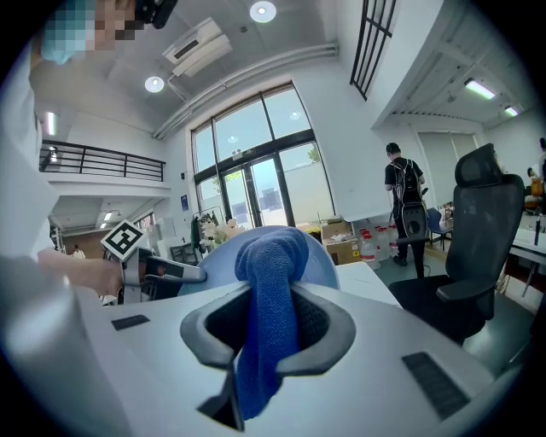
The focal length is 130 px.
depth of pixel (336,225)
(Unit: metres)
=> 2.02 m
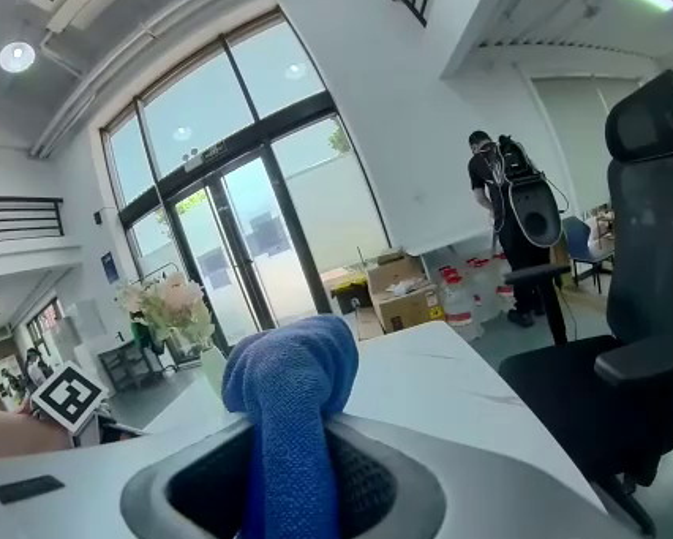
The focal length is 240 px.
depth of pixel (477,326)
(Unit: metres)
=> 1.77 m
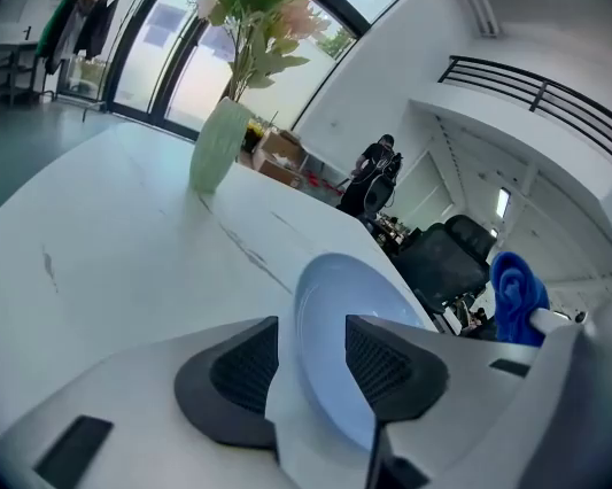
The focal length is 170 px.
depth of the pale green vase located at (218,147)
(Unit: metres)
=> 0.18 m
